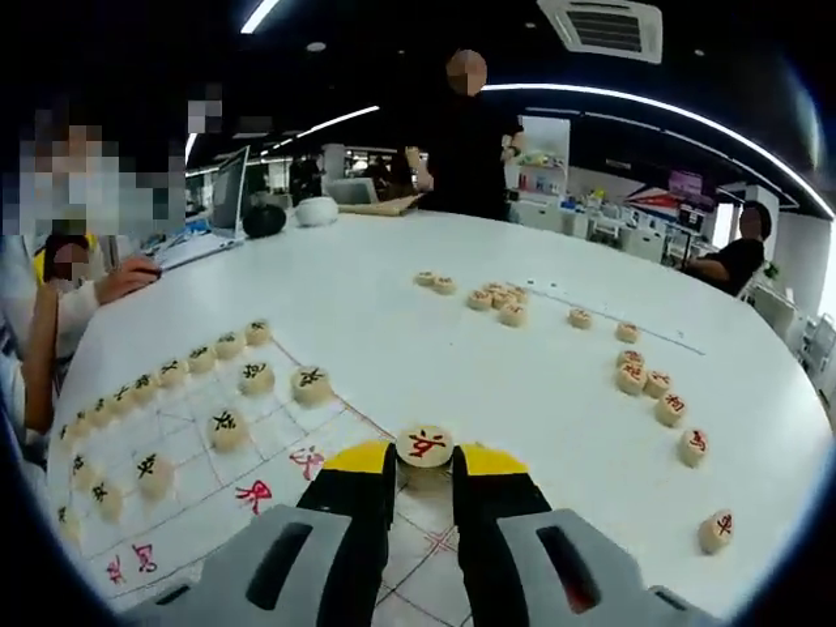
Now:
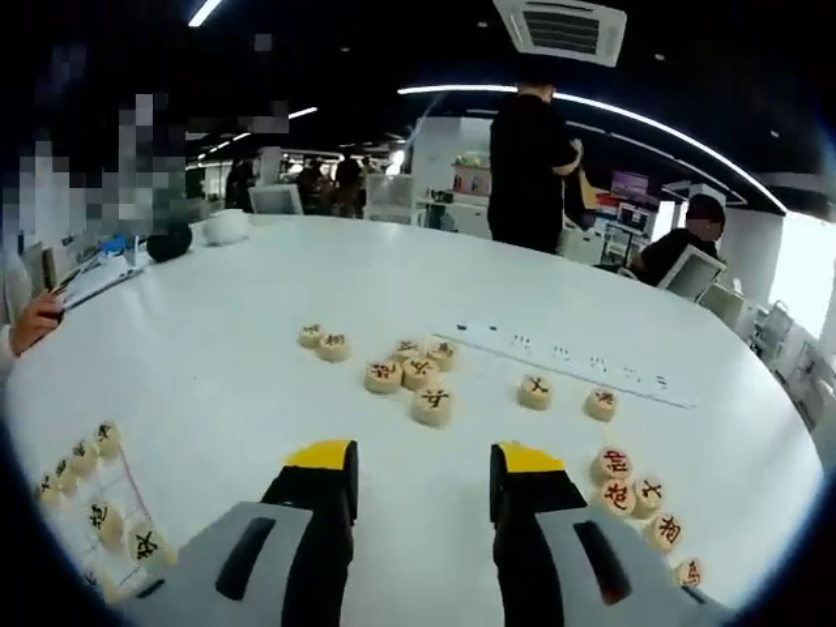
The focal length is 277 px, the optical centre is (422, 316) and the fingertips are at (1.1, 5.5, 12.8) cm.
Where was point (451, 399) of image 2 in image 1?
[525, 311]
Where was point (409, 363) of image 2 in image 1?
[497, 293]
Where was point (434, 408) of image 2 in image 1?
[515, 315]
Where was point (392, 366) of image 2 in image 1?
[486, 294]
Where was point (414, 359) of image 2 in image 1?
[500, 292]
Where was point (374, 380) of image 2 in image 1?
[473, 300]
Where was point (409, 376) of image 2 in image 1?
[497, 300]
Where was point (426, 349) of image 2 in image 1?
[507, 288]
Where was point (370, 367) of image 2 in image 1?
[471, 294]
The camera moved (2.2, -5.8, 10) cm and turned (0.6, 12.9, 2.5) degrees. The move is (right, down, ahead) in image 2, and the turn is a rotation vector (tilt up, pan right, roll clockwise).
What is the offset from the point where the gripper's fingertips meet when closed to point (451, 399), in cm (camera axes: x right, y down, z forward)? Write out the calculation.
Match in image 1: (525, 311)
Lens distortion: small
Without the rotation = (525, 311) rotated by (-0.6, -12.9, -2.5) degrees = (458, 311)
Disparity in y = 311 - 399 = -88 px
Pixels from centre = 311 - 316 = -5 px
Depth = (focal length × move down - pixels from centre × move ahead) / disparity = (277 × (-5.8) - (-5) × 10) / (-88) = (-1606.6 - (-50)) / (-88) = -1556.6 / (-88) = 17.7 cm
Right of the camera ≈ 1.9 cm
Down from the camera ≈ 5.5 cm
From the fingertips = (right, down, depth) - fingertips = (1.9, 5.5, 17.7) - (1.1, 5.5, 12.8) = (0.8, 0.0, 4.9) cm
If I closed now, would that point be between the fingertips? no
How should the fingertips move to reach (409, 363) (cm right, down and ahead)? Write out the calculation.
Match in image 1: (497, 293)
Lens distortion: small
Without the rotation = (497, 293) rotated by (-0.6, -12.9, -2.5) degrees = (432, 295)
Disparity in y = 295 - 363 = -68 px
Pixels from centre = 295 - 316 = -21 px
Depth = (focal length × move down - pixels from centre × move ahead) / disparity = (277 × (-5.8) - (-21) × 10) / (-68) = (-1606.6 - (-210)) / (-68) = -1396.6 / (-68) = 20.5 cm
Right of the camera = (x - centre x) × depth / focal length = (409 - 422) × 20.5 / 277 = -1.0 cm
Down from the camera = (y - centre y) × depth / focal length = (363 - 316) × 20.5 / 277 = 3.5 cm
From the fingertips = (right, down, depth) - fingertips = (-1.0, 3.5, 20.5) - (1.1, 5.5, 12.8) = (-2.1, -2.0, 7.7) cm
If I closed now, would that point be between the fingertips? no
